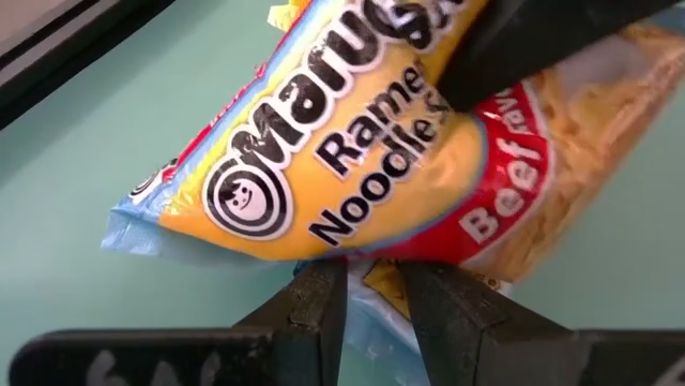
**Work out how the tool tip must move in its own frame to touch the yellow Maruchan packet located at (353,150). No need to be exact. Reply in plain English.**
The end effector reaches the yellow Maruchan packet located at (353,150) with its fingertips after moving 0.01 meters to the left, 0.04 meters up and 0.02 meters back.

